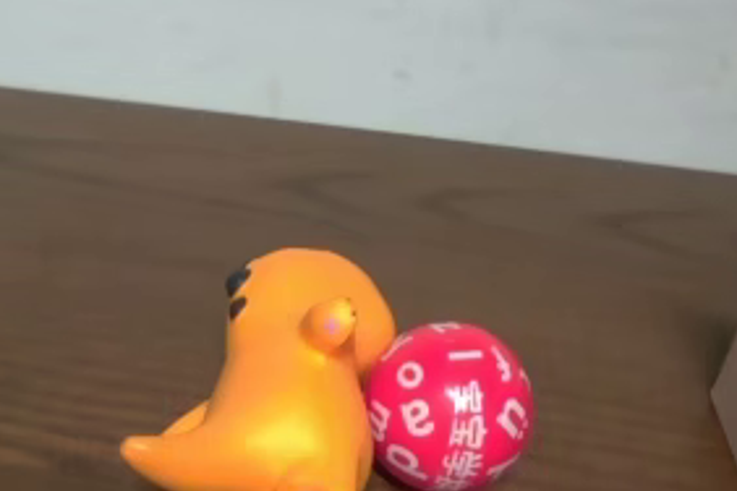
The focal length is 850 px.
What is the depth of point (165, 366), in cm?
37.1
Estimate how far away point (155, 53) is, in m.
0.587
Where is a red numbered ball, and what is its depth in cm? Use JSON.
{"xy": [450, 393], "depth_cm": 29.1}
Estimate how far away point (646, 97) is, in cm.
59.5
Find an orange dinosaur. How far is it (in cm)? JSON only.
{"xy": [262, 455], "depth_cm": 25.3}
